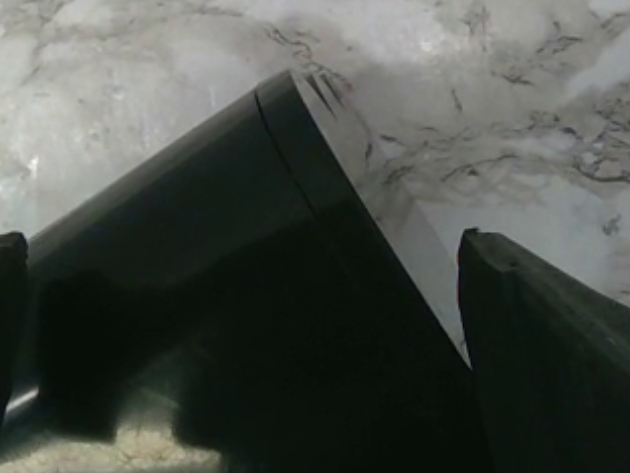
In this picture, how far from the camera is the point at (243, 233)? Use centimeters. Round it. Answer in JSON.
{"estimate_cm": 15}
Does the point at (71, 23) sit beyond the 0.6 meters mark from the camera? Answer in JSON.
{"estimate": false}
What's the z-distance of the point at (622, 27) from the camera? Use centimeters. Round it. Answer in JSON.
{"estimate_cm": 30}
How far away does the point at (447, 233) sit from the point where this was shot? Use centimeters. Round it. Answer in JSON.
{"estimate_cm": 33}
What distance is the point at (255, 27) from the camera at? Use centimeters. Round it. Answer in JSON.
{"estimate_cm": 31}
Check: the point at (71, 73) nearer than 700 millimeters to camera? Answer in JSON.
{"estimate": true}
